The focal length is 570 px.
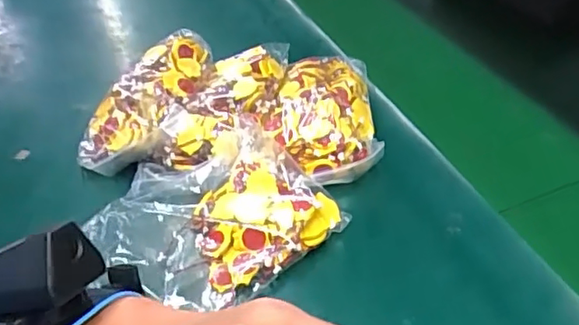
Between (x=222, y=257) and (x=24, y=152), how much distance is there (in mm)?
226

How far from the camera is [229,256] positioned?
1.240 ft

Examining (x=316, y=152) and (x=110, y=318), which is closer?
(x=110, y=318)

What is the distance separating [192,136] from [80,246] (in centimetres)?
19.2

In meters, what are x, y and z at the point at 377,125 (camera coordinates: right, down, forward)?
(0.072, -0.030, 0.463)

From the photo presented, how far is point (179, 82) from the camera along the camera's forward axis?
0.458 m

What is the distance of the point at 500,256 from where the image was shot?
0.359 m

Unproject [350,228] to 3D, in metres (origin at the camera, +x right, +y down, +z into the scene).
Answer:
(0.043, 0.046, 0.399)

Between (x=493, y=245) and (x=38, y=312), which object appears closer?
(x=38, y=312)

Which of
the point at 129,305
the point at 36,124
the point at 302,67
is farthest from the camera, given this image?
the point at 36,124

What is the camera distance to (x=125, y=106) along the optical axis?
45.7 centimetres

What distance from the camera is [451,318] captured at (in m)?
0.334

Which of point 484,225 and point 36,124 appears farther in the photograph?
point 36,124

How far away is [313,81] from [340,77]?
0.081 feet

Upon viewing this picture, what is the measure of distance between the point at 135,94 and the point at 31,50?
277 mm

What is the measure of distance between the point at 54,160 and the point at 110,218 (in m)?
0.135

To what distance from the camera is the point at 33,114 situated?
566 millimetres

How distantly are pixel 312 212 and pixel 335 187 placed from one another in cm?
4.5

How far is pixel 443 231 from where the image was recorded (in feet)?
1.244

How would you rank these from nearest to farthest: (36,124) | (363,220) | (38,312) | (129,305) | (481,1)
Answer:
(38,312), (129,305), (363,220), (36,124), (481,1)

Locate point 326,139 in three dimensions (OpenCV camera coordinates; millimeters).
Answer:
(28, -17, 420)

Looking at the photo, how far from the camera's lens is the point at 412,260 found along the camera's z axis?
1.206ft

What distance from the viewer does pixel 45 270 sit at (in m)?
0.242
